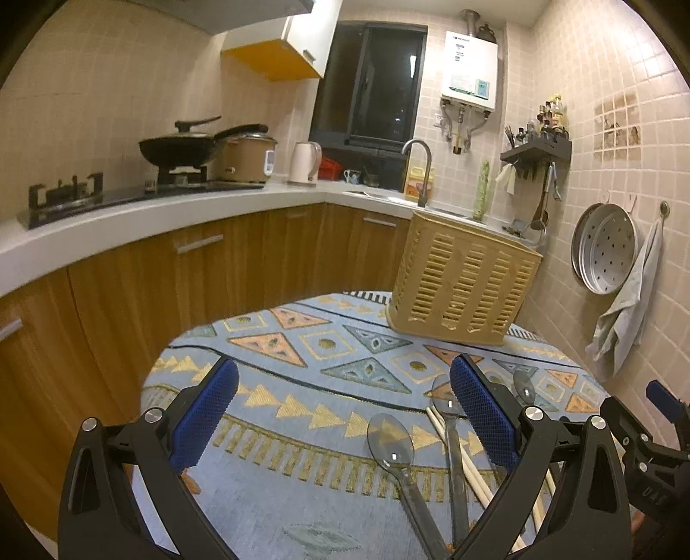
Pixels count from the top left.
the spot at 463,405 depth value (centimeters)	9.4
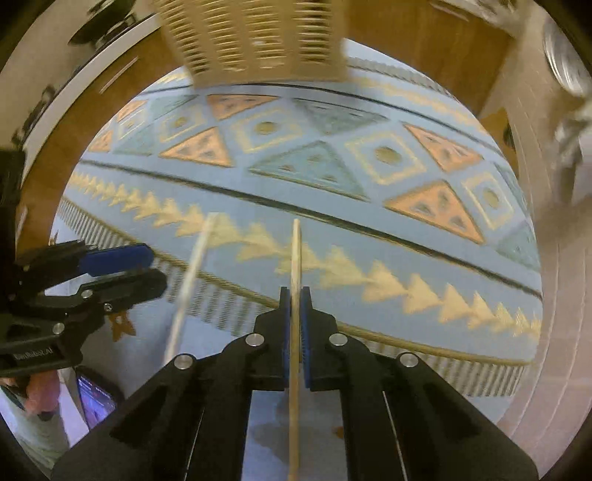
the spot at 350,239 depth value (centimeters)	14.3
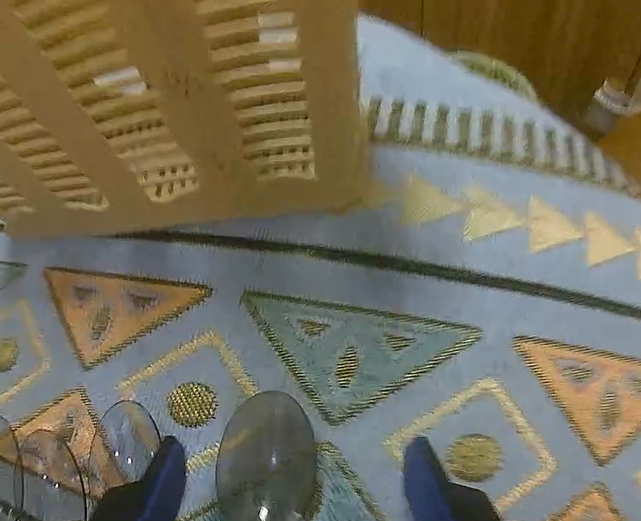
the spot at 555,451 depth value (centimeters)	13.3
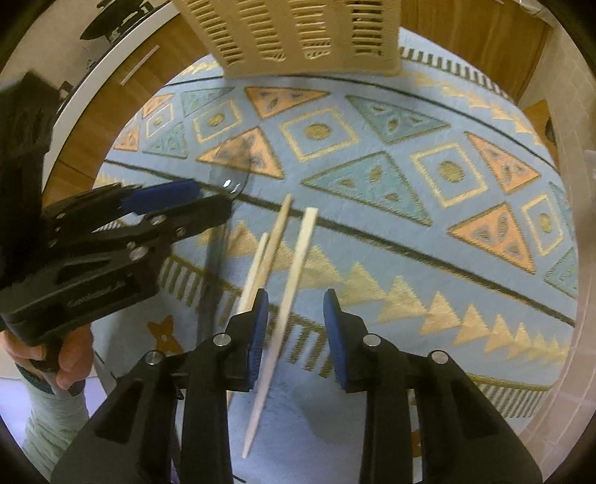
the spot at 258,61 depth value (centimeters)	16.9
